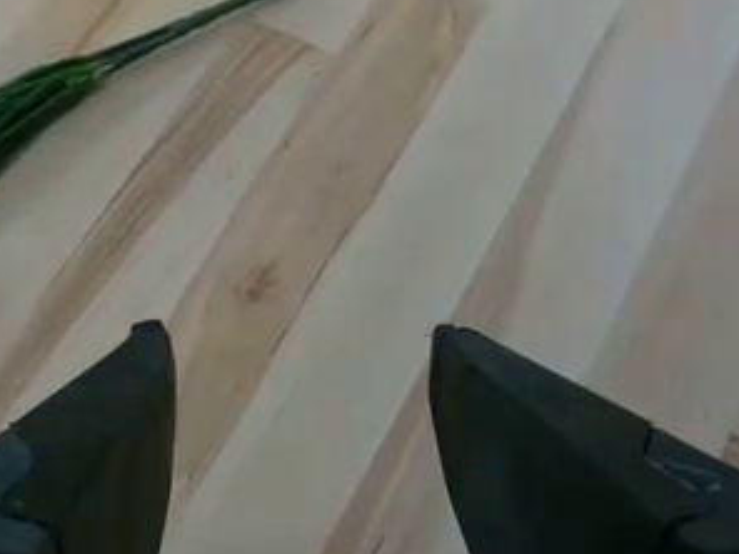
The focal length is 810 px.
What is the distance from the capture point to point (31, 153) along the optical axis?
0.30 metres

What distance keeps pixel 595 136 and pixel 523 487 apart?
248 millimetres

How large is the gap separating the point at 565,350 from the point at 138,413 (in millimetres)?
222

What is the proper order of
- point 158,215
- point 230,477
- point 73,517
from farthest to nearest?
point 158,215 → point 230,477 → point 73,517

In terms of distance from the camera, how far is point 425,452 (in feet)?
0.89

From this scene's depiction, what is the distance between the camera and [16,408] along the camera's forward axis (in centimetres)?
27.1

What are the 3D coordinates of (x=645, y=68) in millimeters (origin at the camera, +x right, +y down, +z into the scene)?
(102, -79, 321)

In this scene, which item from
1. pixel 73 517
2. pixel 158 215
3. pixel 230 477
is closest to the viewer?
pixel 73 517

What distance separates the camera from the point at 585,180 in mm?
305

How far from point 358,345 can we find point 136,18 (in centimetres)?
16.9

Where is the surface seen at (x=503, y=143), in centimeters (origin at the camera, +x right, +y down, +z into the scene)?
(4.8, -5.0, 31.0)

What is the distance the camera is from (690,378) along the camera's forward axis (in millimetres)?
282

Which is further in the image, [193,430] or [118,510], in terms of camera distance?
[193,430]

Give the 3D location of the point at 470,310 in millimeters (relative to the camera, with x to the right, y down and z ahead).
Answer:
(33, 11, 287)

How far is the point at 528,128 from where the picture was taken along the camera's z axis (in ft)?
1.02

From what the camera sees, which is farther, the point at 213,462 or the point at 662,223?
the point at 662,223

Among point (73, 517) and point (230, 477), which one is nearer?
point (73, 517)

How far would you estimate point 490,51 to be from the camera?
32.4 cm

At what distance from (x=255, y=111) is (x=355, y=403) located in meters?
0.12

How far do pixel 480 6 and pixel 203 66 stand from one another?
0.12 metres

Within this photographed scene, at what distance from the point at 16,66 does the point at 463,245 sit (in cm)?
19.8

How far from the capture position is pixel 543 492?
81 mm

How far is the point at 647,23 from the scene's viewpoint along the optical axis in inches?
12.93
